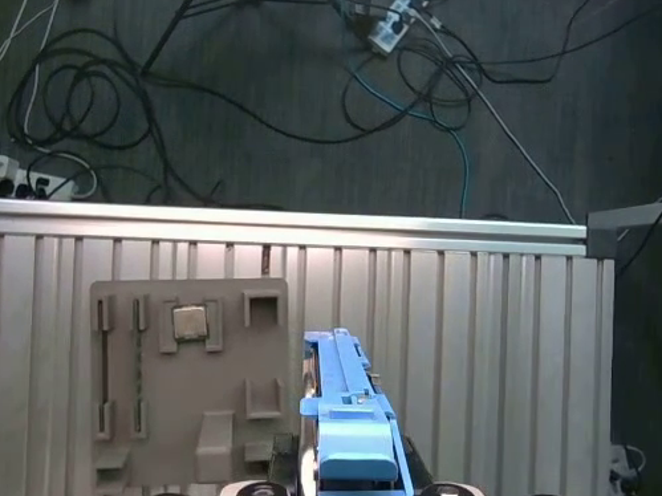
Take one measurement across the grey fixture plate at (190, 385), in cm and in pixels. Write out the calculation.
Physical span ~ 21.7 cm
Edges: (189, 280), (193, 483)
Span in the image = sqrt((193 - 189)**2 + (483 - 280)**2) = 203 px
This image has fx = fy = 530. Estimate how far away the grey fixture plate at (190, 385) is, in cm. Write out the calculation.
Depth = focal length * physical span / span in the image = 530 * 21.7 / 203 = 56.7 cm
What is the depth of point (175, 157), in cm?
140.5
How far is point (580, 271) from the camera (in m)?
0.623
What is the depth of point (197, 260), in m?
0.572
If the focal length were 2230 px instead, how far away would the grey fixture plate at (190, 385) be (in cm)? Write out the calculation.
Depth = focal length * physical span / span in the image = 2230 * 21.7 / 203 = 238.4 cm
